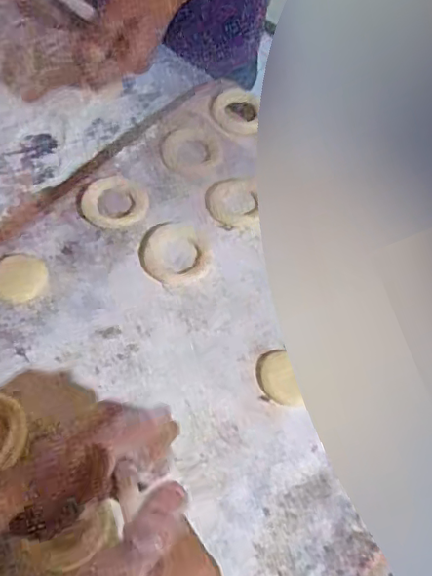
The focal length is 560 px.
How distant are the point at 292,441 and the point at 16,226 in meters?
0.33

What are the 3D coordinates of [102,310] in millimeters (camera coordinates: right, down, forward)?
(-102, 20, 502)

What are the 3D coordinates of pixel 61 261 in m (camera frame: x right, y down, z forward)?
(-0.143, -0.025, 0.516)

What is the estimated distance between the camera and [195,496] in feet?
1.47

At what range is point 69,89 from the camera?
63.6 cm

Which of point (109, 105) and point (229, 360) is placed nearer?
point (229, 360)

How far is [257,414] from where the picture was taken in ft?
1.59

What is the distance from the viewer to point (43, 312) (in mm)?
491

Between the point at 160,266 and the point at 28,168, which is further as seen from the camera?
the point at 28,168

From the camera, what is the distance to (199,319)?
0.51 metres

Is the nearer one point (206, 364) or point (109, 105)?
point (206, 364)

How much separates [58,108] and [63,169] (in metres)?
0.08

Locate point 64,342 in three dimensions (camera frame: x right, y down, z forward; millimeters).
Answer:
(-131, 46, 484)

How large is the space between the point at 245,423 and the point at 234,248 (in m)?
0.17

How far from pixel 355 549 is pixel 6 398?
0.979 ft

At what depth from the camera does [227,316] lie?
1.694 ft

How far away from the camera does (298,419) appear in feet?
1.60

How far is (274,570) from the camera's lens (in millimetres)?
436

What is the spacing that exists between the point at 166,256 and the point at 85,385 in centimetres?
13.9

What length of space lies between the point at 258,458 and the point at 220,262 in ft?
0.58

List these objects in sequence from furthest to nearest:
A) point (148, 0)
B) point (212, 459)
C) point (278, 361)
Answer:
point (148, 0)
point (278, 361)
point (212, 459)

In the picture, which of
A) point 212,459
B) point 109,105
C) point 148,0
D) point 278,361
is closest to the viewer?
point 212,459

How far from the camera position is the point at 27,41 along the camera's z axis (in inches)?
25.90
